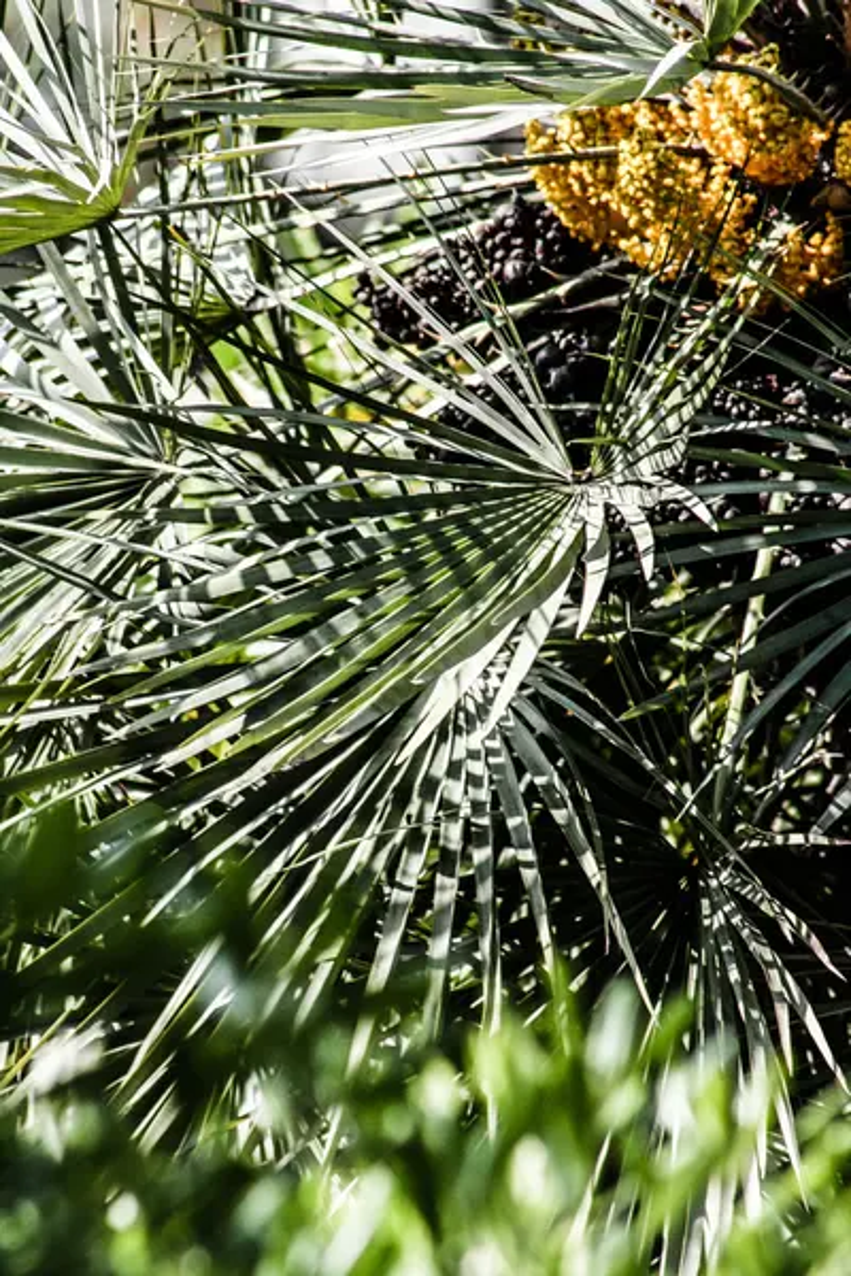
the yellow fruit cluster near (692, 175) further than 8 ft from cam
nope
Can you estimate how far the yellow fruit cluster near (692, 175) is from pixel (830, 141)?
Close to 0.3 ft.
How far away from the viewer does pixel (473, 730) sit?
Roughly 4.1 ft from the viewpoint.
Determine the distance from pixel (473, 730) to pixel (805, 147).
roughly 1.3 ft
How far from the camera would you say pixel (805, 147) is?
About 4.2 ft from the camera.
Find out if pixel (775, 158) is farther than 3 ft from the camera
yep
